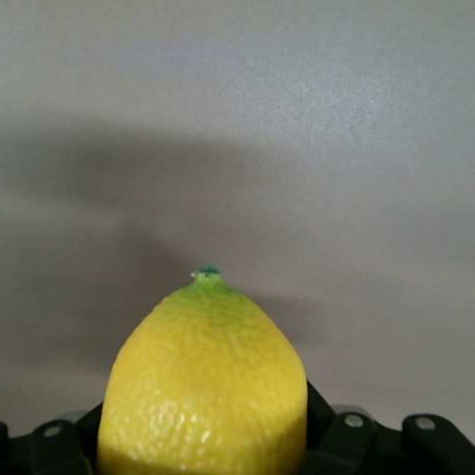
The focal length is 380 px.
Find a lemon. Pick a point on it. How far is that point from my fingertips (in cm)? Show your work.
Where the fingertips would meet: at (220, 378), depth ~ 16.4 cm
Lemon: at (207, 391), depth ~ 9.1 cm
Forward = object depth - fingertip depth = 9.1 - 16.4 = -7.3 cm
Right of the fingertips ~ 0.2 cm
Down from the fingertips ~ -2.3 cm
Distance = sqrt(forward**2 + right**2 + down**2) = sqrt((-7.3)**2 + 0.2**2 + (-2.3)**2) = 7.7 cm
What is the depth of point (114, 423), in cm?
9.6
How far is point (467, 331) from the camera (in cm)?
21.3
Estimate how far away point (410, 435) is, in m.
0.10
